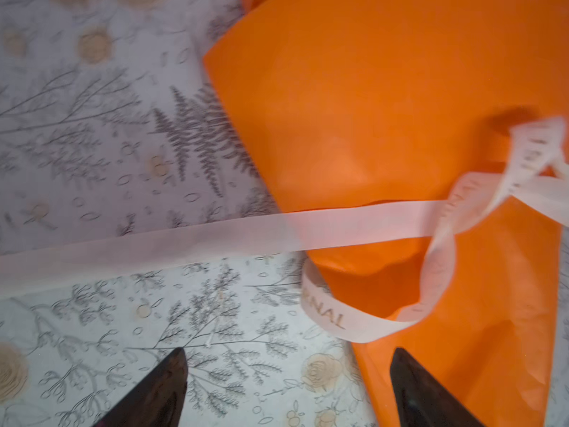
distance from camera to point (402,372): 7.9 cm
camera range to point (79,57): 16.4 cm
point (329,188) depth estimate: 16.3 cm
point (193,173) depth estimate: 17.4 cm
camera range to point (299,181): 16.1 cm
